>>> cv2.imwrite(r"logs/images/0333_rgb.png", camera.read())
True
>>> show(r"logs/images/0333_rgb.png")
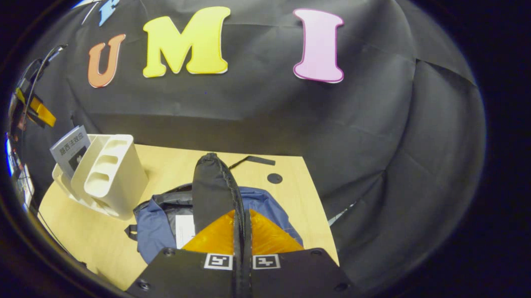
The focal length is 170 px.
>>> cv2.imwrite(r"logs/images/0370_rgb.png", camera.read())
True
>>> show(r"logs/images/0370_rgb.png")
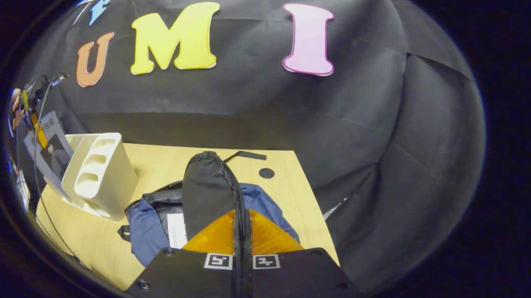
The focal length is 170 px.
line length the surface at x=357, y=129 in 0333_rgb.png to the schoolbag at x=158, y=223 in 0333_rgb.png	0.757 meters
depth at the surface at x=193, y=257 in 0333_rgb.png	0.059 meters
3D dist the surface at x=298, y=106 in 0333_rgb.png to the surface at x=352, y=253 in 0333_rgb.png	0.857 meters
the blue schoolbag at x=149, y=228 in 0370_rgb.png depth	0.281 meters
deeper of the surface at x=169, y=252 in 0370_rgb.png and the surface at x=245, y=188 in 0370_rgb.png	the surface at x=245, y=188 in 0370_rgb.png
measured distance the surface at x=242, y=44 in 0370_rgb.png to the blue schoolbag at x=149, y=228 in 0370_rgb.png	0.653 meters
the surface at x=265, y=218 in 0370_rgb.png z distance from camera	0.122 meters
